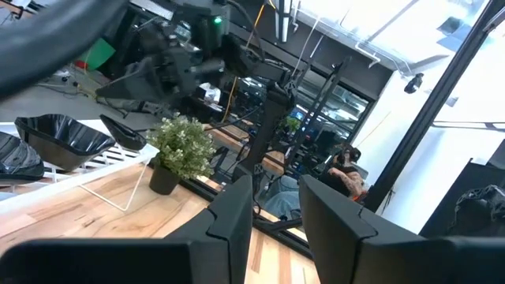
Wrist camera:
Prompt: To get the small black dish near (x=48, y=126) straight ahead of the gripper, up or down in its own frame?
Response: down

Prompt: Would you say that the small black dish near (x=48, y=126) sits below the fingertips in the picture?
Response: no

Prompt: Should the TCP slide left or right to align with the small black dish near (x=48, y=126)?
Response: left

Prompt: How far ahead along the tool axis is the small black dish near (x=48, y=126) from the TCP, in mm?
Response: 257

